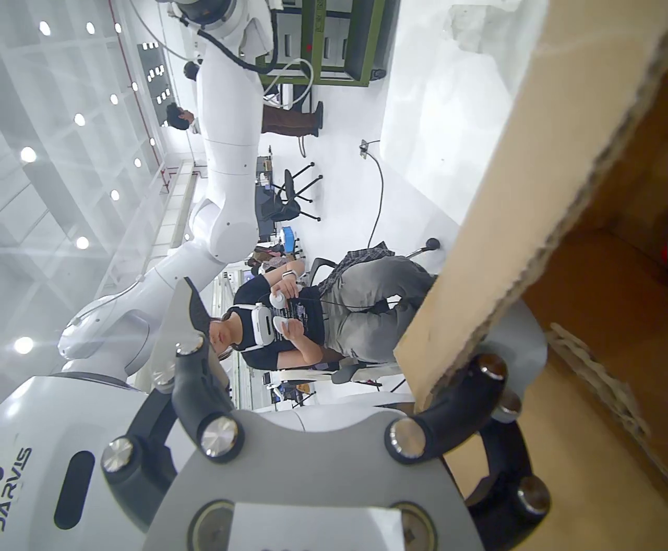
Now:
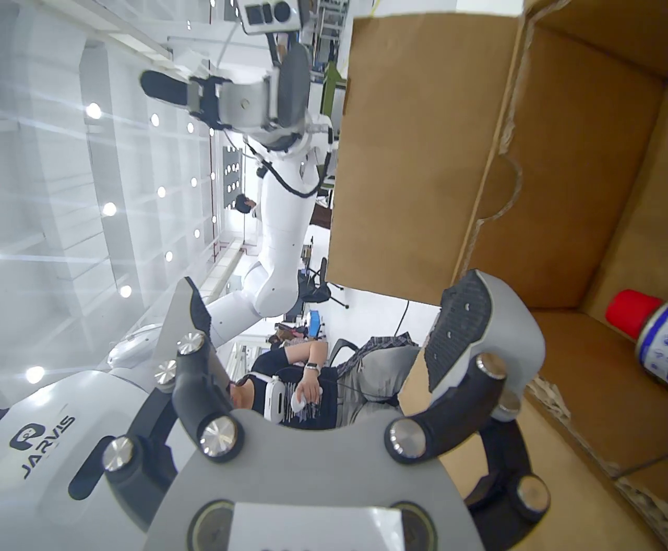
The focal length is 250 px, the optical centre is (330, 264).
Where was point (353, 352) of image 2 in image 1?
[331, 269]
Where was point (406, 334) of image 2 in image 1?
[382, 243]
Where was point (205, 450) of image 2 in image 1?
on the gripper
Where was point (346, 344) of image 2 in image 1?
[324, 262]
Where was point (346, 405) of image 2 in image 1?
[331, 319]
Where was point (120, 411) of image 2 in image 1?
[86, 422]
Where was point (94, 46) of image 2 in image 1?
out of view
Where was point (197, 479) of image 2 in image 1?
on the gripper
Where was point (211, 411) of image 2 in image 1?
on the gripper
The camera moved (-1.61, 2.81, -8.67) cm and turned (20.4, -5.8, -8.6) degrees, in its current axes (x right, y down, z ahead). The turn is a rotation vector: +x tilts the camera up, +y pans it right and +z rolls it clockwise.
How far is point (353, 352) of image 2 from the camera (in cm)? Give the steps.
In image 1: (331, 269)
Lens distortion: small
With the camera's turn undone = (331, 269) rotated by (-20.4, 5.8, 8.6) degrees = (350, 365)
Disparity in y = 365 - 352 = 13 px
Pixels from centre = 365 - 264 = 101 px
Depth = (focal length * move down - pixels from centre * move ahead) / disparity = (250 * 2.81 - 101 * (-8.67)) / 13 = (702.5 - (-875.67)) / 13 = 1578.17 / 13 = 121.4 cm
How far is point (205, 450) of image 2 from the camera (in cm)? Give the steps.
In image 1: it moves with the camera, so can't triangulate
Estimated depth ≈ 5.3 cm
